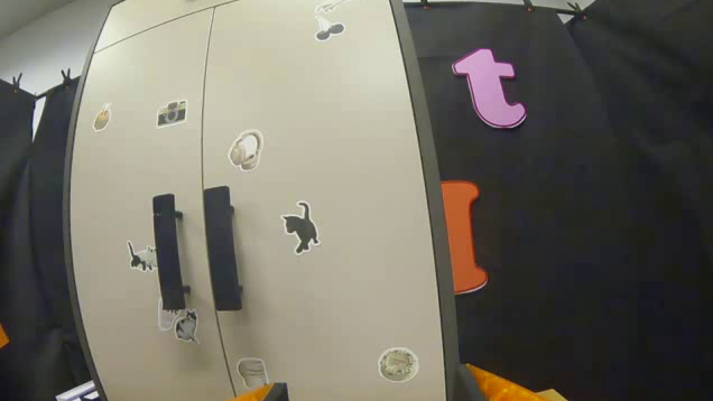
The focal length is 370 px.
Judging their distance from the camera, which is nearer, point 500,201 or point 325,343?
point 325,343

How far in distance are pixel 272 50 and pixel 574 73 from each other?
3.163 ft

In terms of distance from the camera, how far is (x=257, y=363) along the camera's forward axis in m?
0.37

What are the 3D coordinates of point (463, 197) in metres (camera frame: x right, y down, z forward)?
(0.280, -0.011, 0.912)

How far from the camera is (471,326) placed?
2.869 ft

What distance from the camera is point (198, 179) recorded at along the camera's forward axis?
40.6cm

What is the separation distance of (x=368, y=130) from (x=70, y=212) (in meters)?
0.47

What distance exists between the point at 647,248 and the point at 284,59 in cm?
103.9

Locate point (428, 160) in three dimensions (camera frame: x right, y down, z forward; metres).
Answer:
(0.077, -0.049, 0.378)

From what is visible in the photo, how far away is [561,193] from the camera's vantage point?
0.88 m

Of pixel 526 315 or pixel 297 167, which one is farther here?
pixel 526 315

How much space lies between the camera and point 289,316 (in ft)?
1.21

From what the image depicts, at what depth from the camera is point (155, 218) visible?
1.191 ft

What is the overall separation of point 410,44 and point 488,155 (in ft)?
1.98

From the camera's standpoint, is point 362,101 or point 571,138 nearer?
point 362,101

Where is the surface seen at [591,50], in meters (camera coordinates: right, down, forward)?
(0.760, -0.577, 0.900)

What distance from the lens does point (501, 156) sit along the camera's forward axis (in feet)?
3.00

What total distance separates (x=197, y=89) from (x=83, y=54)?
150.6 cm

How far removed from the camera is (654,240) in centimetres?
74.9

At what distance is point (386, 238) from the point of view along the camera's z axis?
37.0 centimetres

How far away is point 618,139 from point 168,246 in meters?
1.14
